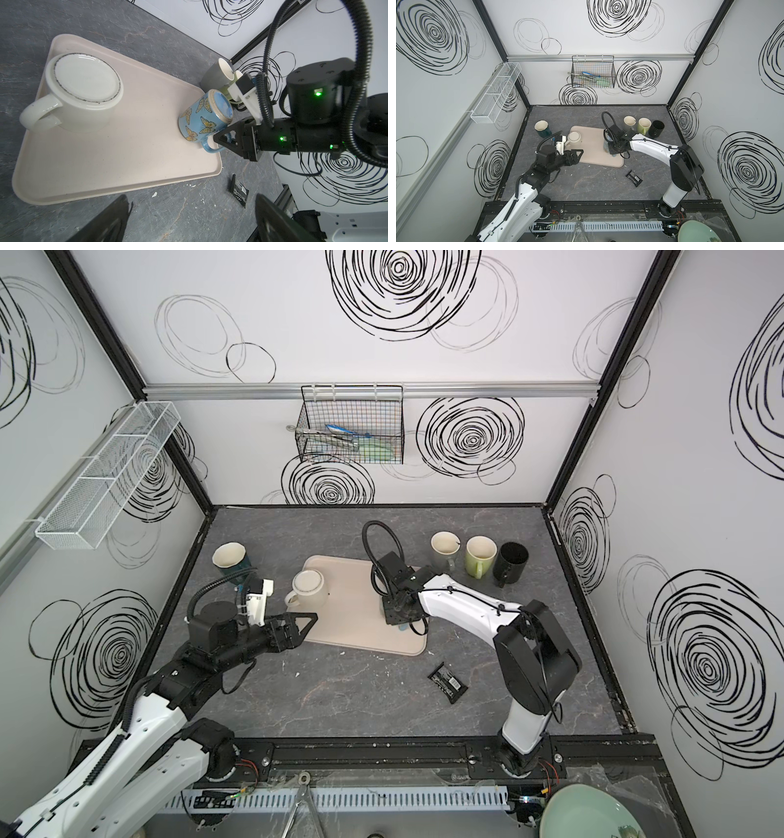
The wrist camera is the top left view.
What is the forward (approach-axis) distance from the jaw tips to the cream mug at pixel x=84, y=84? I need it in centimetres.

11.2 cm from the fingertips.

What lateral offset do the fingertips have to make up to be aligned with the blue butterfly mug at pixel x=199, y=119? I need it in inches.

Just about 0.7 in right.

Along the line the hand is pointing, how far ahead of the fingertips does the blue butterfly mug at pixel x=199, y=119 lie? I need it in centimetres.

About 21.3 cm.

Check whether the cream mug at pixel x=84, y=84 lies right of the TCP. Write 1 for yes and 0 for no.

0

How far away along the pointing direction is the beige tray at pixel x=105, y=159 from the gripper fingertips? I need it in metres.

0.115 m ahead.

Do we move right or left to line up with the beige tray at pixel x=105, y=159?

Going by the photo, left.

